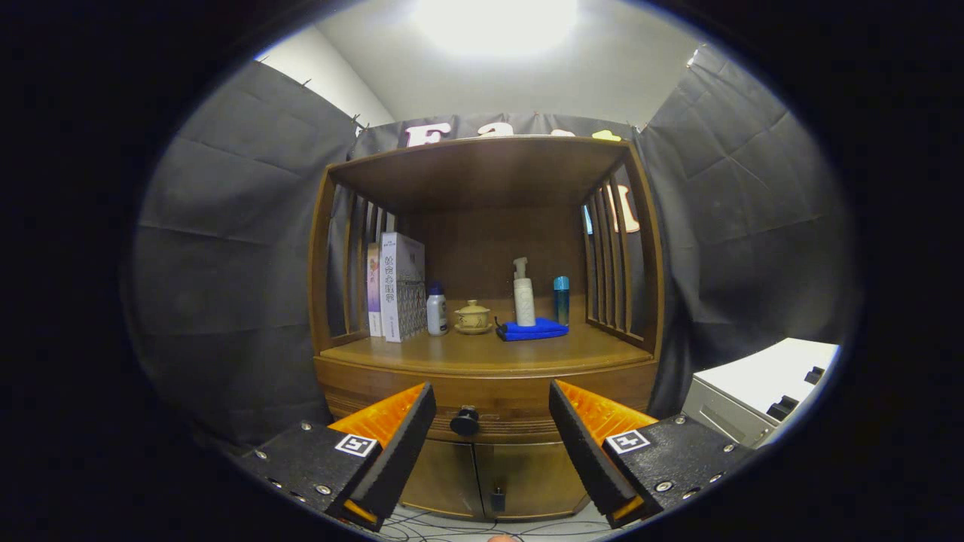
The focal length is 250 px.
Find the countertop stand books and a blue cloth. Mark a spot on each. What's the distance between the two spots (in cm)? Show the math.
Countertop stand books: pixel (395, 290), depth ≈ 45.4 cm
Blue cloth: pixel (532, 330), depth ≈ 47.5 cm
Gap across the image ≈ 28.2 cm
Depth gap = 47.5 − 45.4 = 2.1 cm
Total distance = √(gap across the image² + depth gap²) = √(28.2² + 2.1²) = 28.3 cm
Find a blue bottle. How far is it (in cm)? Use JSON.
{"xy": [562, 299], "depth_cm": 54.5}
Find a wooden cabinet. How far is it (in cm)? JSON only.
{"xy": [482, 376], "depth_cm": 29.7}
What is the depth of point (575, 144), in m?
0.323
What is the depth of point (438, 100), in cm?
191.0
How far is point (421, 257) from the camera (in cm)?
59.7
